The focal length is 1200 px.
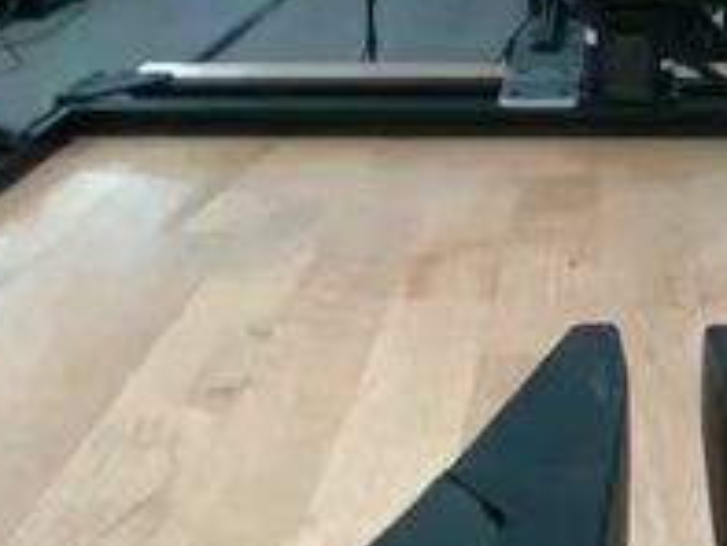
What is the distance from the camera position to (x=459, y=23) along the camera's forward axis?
11.614 ft

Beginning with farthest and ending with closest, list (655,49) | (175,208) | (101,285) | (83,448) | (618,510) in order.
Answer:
(655,49), (175,208), (101,285), (83,448), (618,510)

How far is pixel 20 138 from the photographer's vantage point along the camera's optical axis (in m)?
0.753

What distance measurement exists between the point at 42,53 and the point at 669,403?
420.2 cm

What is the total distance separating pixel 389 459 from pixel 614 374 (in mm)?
350

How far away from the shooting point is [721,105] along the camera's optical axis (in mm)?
727

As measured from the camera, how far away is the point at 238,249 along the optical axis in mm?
625

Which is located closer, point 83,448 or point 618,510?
point 618,510

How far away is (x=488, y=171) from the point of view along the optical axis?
70.1cm

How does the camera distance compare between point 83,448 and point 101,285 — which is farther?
point 101,285

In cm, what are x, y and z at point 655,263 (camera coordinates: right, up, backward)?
(14.2, 0.4, -56.9)

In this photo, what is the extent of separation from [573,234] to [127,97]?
1.165ft

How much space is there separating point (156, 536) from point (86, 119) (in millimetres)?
450

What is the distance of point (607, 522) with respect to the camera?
0.234 feet

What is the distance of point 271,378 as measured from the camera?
1.646 feet

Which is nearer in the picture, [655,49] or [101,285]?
[101,285]

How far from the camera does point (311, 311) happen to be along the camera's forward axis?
551 millimetres

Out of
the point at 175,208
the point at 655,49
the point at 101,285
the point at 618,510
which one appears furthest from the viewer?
the point at 655,49

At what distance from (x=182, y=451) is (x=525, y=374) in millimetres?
135

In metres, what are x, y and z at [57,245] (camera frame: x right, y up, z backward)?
(-0.155, 0.016, -0.649)

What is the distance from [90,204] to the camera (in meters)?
0.697

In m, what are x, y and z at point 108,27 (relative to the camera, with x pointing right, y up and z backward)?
(-0.934, 0.923, -4.585)

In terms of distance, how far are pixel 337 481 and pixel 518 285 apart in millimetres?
163
